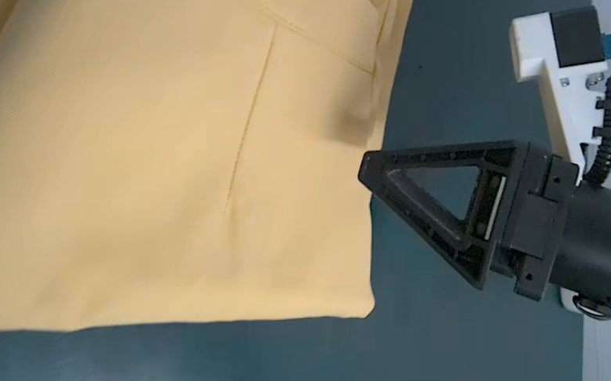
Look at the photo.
> Quick one: point (142, 232) or point (559, 377), which is farther out from the camera? Answer in a sentence.
Point (559, 377) lies farther out.
> How much distance separates the camera from point (568, 351)? Answer in a sentence.
The depth is 620 millimeters.
> Which of the two, point (60, 183) or point (525, 49), is further from the camera? Tell me briefly.
Probably point (525, 49).
> how far away is point (536, 178) from the camera in this shot
Tell me briefly.
Depth: 231 millimeters.
